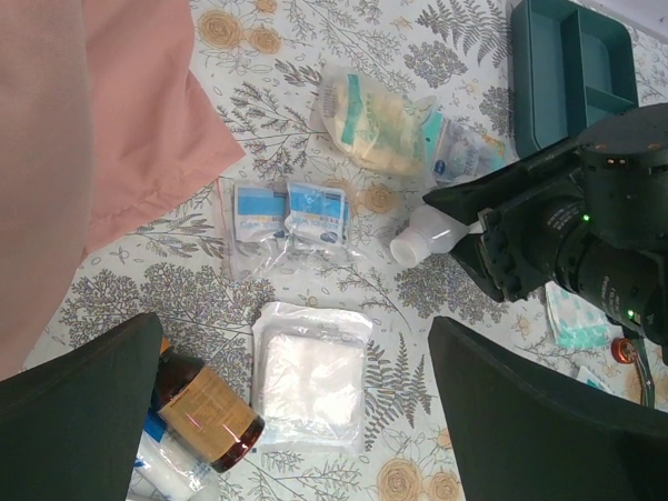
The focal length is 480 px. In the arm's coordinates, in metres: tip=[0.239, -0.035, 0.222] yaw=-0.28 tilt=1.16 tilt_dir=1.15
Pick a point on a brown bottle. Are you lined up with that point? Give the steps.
Brown bottle: at (201, 408)
Where the gripper would land if lowered vertically: (208, 363)
Error right in the picture ≈ -0.008 m
Error up in the picture ≈ -0.029 m
Picture right, in the arm's axes = (cos(yaw), sin(yaw)) = (cos(-0.28), sin(-0.28)) = (0.961, -0.276)
Picture up, in the arm's axes = (-sin(yaw), cos(yaw)) = (0.276, 0.961)
Move = error right * picture right + error up * picture up = -0.008 * (0.961, -0.276) + (-0.029) * (0.276, 0.961) = (-0.016, -0.026) m
Goal = tip + move = (0.239, -0.035) + (-0.016, -0.026) = (0.223, -0.061) m
Distance to move = sqrt((-0.016)^2 + (-0.026)^2) = 0.031 m
Lined up (within 0.02 m)? 0.031 >= 0.02, so no
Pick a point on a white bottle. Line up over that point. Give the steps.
White bottle: at (434, 233)
Where the gripper would land if lowered vertically: (208, 363)
Error right in the picture ≈ 0.173 m
Error up in the picture ≈ 0.106 m
Picture right, in the arm's axes = (cos(yaw), sin(yaw)) = (cos(-0.28), sin(-0.28)) = (0.961, -0.276)
Picture up, in the arm's axes = (-sin(yaw), cos(yaw)) = (0.276, 0.961)
Move = error right * picture right + error up * picture up = 0.173 * (0.961, -0.276) + 0.106 * (0.276, 0.961) = (0.196, 0.054) m
Goal = tip + move = (0.239, -0.035) + (0.196, 0.054) = (0.435, 0.019) m
Distance to move = sqrt(0.196^2 + 0.054^2) = 0.203 m
Lined up to begin with (within 0.02 m)? 0.203 >= 0.02, so no
